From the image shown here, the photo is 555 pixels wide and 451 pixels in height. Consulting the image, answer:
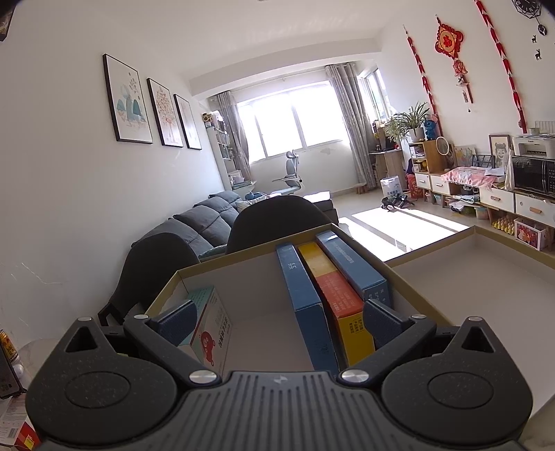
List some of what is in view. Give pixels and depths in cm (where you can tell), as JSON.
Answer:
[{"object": "tan cardboard box", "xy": [392, 267]}, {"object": "teal-and-white box", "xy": [211, 322], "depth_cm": 31.2}, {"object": "orange-yellow box", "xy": [343, 305], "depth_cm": 19.6}]

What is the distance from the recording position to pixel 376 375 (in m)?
0.057

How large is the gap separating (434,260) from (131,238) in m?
1.440

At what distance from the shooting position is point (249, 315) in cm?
38.8

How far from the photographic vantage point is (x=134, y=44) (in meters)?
1.512

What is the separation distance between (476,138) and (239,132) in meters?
3.784

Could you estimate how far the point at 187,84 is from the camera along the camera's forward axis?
3008 millimetres

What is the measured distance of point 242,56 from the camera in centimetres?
293.8

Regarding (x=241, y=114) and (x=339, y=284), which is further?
(x=241, y=114)

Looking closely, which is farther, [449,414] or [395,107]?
[395,107]

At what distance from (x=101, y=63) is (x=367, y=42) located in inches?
141.08

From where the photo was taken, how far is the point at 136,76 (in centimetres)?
156.5

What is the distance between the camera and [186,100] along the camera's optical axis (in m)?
2.828

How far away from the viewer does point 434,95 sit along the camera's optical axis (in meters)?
2.283

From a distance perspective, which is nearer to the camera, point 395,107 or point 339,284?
point 339,284

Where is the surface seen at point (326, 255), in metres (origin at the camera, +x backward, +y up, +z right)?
(-0.297, -0.018, 0.054)

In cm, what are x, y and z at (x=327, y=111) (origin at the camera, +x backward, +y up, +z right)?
(-428.6, 233.7, 88.3)

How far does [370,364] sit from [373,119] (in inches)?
199.58
